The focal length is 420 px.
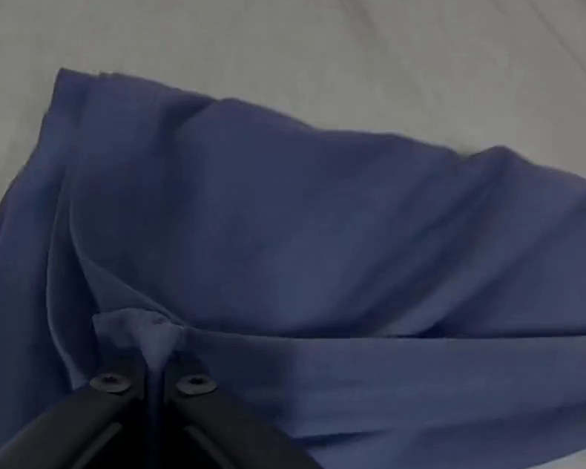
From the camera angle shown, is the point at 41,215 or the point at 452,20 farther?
the point at 452,20

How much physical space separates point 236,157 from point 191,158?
1.7 centimetres

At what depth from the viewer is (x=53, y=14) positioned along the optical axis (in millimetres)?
154

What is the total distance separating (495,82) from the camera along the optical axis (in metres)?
0.29

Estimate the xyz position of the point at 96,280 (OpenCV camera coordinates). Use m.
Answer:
(-0.058, 0.015, 0.118)

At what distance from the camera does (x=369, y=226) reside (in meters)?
0.17

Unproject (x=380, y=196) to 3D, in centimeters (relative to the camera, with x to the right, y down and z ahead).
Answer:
(3.6, -1.5, 17.5)

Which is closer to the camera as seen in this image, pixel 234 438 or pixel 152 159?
pixel 234 438

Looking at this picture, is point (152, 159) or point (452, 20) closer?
point (152, 159)

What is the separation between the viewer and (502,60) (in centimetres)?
32.0

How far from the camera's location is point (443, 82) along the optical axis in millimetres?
254

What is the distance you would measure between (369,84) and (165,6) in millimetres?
114

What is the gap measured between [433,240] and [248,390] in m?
0.10

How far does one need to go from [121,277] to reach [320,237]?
7.2 centimetres

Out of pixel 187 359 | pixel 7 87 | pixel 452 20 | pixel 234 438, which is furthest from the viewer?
pixel 452 20

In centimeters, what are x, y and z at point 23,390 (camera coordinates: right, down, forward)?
(-7.1, 4.8, 9.8)

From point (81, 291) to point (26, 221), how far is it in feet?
0.10

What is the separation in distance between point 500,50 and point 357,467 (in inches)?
13.28

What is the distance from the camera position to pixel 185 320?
129 mm

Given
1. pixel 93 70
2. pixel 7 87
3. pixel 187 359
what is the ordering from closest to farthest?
pixel 187 359 → pixel 7 87 → pixel 93 70

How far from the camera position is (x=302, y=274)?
15.1 cm

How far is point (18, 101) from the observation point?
131 mm

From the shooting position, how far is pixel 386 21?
0.26 m
